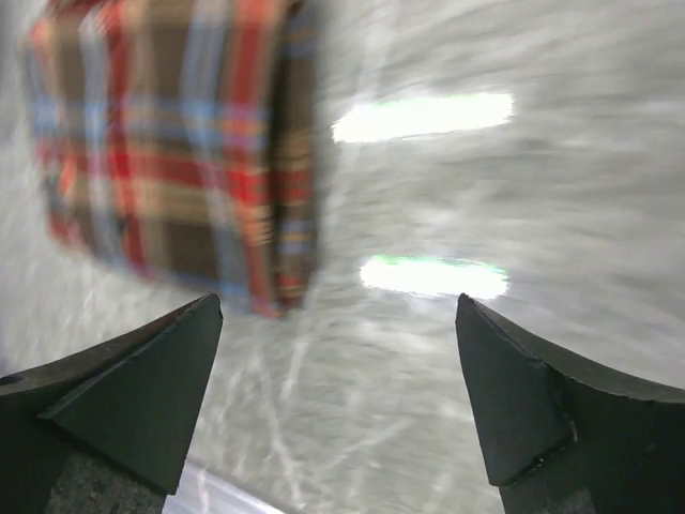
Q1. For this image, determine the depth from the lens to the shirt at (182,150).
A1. 10.5 inches from the camera.

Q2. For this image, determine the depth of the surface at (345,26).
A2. 9.2 inches from the camera.

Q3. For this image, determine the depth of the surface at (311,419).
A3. 12.4 inches from the camera.

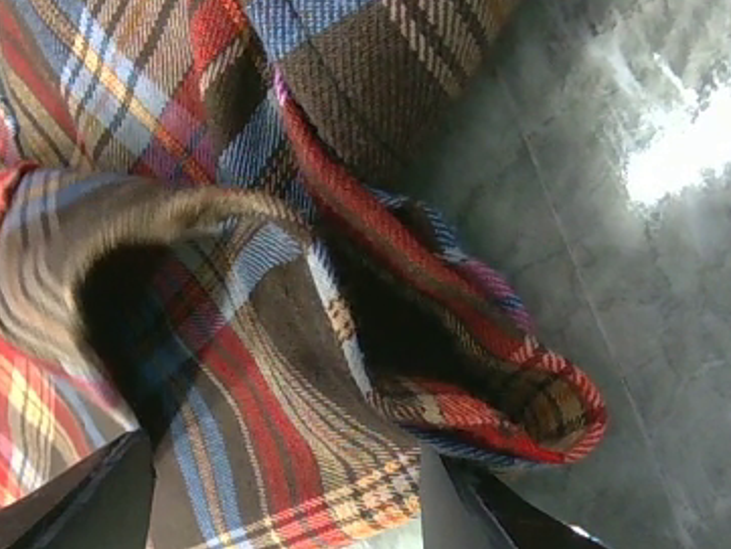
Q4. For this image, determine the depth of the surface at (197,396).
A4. 7.4 inches from the camera.

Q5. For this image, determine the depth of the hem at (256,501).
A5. 7.2 inches from the camera.

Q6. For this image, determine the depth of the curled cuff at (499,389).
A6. 4.7 inches from the camera.

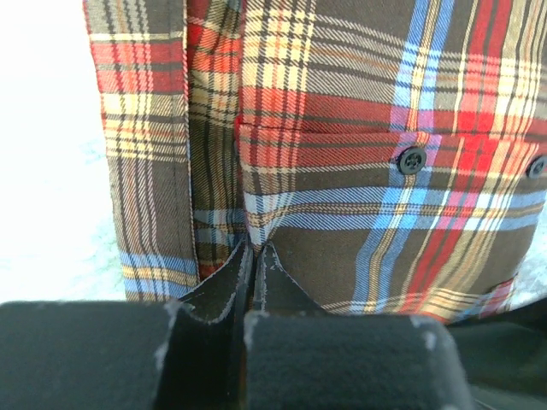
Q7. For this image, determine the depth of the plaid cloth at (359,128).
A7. 5.1 inches from the camera.

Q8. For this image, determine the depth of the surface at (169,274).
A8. 5.6 inches from the camera.

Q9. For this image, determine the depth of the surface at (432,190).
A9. 5.8 inches from the camera.

